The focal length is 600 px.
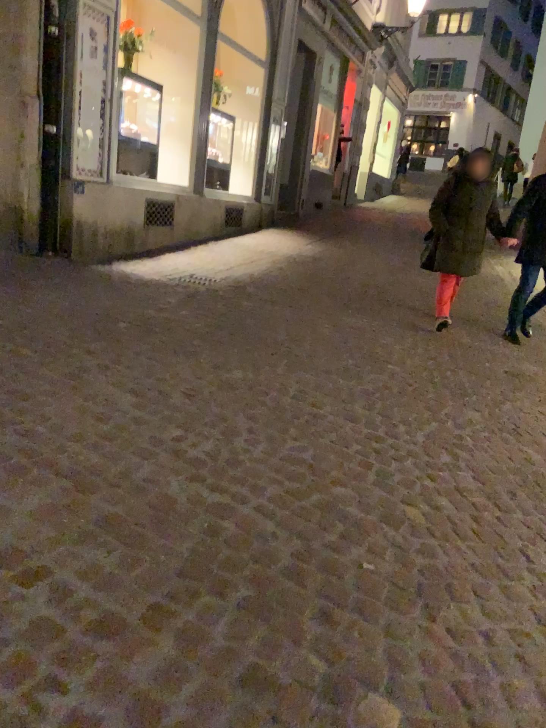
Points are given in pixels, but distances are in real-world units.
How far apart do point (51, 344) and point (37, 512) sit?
1741mm

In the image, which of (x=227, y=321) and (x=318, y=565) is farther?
(x=227, y=321)

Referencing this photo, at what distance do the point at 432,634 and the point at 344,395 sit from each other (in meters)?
1.84

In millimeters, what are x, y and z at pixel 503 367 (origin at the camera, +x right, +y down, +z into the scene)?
(1804, 85, 4684)

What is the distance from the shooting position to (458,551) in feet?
7.24

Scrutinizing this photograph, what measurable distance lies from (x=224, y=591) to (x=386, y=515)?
832 millimetres

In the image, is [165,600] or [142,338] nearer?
[165,600]

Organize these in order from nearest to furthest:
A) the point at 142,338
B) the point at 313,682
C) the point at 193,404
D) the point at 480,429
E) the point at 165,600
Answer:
the point at 313,682 < the point at 165,600 < the point at 193,404 < the point at 480,429 < the point at 142,338

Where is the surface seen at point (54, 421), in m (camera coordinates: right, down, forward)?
(-0.94, 0.28, 2.58)

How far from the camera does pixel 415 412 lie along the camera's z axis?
3.46 m

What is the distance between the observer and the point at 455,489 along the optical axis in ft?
8.77

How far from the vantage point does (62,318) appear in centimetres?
403

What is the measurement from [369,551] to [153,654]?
874 mm

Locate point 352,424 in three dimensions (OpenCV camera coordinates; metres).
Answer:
(0.42, 0.35, 3.14)

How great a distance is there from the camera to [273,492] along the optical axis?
2363 millimetres

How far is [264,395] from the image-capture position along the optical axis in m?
3.30

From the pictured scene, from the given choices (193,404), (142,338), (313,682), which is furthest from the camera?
(142,338)

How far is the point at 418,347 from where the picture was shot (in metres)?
4.83

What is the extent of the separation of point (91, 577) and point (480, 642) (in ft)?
3.80

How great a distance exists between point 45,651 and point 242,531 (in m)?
0.77

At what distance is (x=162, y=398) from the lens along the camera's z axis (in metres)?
3.03

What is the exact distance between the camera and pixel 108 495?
2.13m
